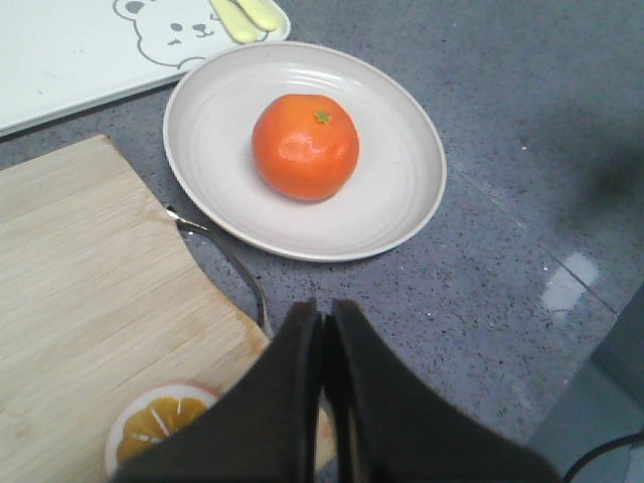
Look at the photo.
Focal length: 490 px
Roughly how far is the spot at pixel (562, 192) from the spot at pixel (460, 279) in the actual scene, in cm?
14.1 cm

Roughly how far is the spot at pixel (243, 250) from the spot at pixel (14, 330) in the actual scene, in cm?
12.6 cm

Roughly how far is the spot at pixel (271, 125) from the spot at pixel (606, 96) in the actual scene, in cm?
38.1 cm

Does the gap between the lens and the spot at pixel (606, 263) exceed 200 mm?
yes

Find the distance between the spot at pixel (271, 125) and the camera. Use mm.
310 mm

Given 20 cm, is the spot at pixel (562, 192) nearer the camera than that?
no

